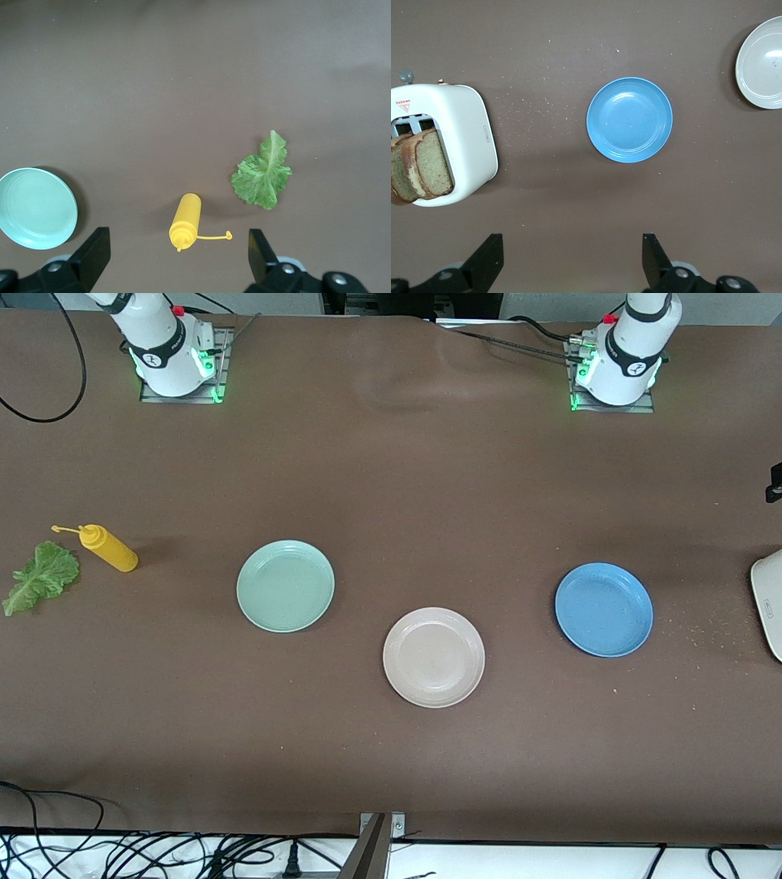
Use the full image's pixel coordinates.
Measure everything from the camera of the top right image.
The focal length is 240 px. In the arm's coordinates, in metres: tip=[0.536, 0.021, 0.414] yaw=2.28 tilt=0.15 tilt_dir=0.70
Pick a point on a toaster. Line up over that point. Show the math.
Toaster: pixel (464, 122)
Where the gripper would land: (584, 133)
Gap right in the picture ≈ -0.221 m
Gap up in the picture ≈ 0.046 m
Picture right, in the arm's axes = (cos(yaw), sin(yaw)) = (cos(2.28), sin(2.28)) = (-0.651, 0.759)
Picture up, in the arm's axes = (-sin(yaw), cos(yaw)) = (-0.759, -0.651)
Move = gap right × picture right + gap up × picture up = -0.221 × (-0.651, 0.759) + 0.046 × (-0.759, -0.651) = (0.109, -0.198) m
Goal = tip + move = (0.536, 0.021) + (0.109, -0.198) = (0.645, -0.177) m
Length of the move = √(0.109² + (-0.198)²) = 0.226 m
Lined up before moving (within 0.02 m)? 0.226 ≥ 0.02, so no
